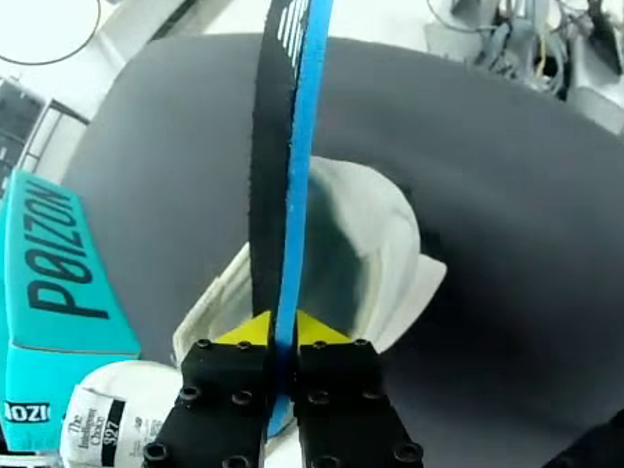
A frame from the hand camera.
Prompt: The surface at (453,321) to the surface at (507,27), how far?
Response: Roughly 969 millimeters in a straight line.

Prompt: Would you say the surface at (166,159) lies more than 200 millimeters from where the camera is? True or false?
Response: true

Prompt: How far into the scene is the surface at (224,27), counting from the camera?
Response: About 1749 millimeters.

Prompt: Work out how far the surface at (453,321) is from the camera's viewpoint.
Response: Close to 173 millimeters.

